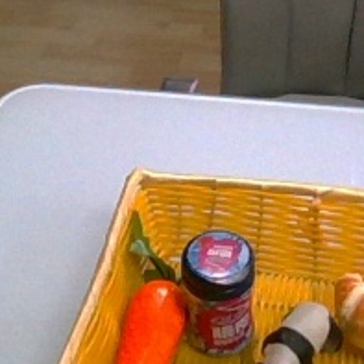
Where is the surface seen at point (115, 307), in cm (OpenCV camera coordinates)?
(-4.4, 8.3, 49.9)

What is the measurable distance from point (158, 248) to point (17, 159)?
0.236 m

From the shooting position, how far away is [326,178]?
28.02 inches

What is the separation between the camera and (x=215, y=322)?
48.6 centimetres

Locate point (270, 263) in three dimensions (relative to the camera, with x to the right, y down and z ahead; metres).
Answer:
(0.069, 0.063, 0.578)

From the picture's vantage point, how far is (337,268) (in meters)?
0.570

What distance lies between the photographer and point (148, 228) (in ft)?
1.856

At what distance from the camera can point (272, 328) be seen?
1.749 feet

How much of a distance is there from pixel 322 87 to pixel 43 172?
0.535 metres

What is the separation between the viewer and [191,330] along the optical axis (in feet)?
1.670

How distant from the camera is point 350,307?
0.507 m

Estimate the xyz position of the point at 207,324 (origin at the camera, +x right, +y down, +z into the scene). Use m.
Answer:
(0.017, 0.092, 0.489)

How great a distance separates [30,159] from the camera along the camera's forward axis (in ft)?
2.453

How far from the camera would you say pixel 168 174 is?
57.9cm
